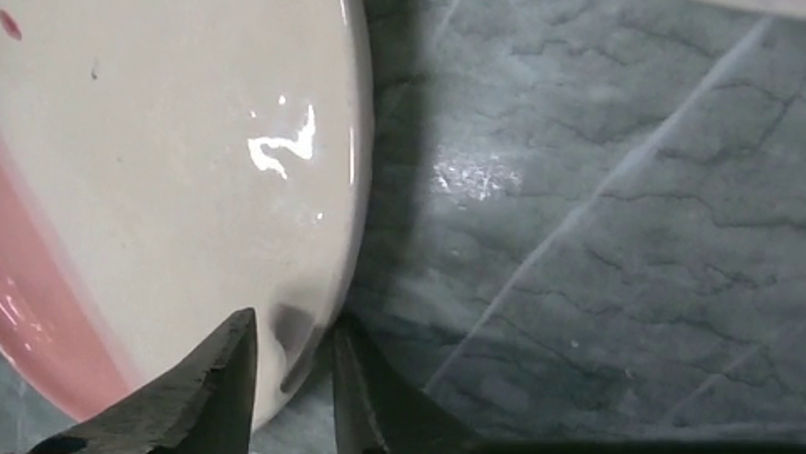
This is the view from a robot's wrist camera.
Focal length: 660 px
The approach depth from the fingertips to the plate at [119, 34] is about 6.1 cm.
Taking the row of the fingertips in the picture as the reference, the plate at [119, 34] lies above it.
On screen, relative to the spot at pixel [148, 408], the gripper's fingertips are higher.
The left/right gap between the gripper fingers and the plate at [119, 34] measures 4.3 cm to the left.
